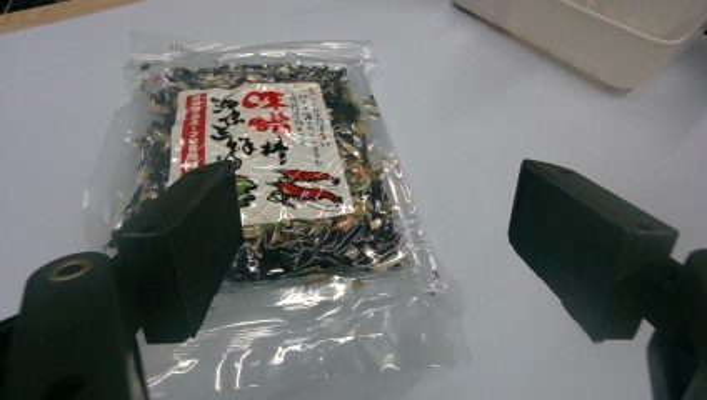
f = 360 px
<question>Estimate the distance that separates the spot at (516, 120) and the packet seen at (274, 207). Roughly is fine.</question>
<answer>Approx. 0.21 metres</answer>
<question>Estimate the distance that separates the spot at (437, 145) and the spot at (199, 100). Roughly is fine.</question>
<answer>Approx. 0.17 metres</answer>
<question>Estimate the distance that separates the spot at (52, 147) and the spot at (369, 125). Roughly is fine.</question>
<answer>Approx. 0.20 metres</answer>
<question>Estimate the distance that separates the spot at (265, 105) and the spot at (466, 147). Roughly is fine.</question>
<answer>Approx. 0.15 metres</answer>
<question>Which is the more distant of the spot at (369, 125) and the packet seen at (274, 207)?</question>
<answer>The spot at (369, 125)</answer>
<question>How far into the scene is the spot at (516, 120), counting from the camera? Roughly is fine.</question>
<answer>Approx. 0.29 metres</answer>
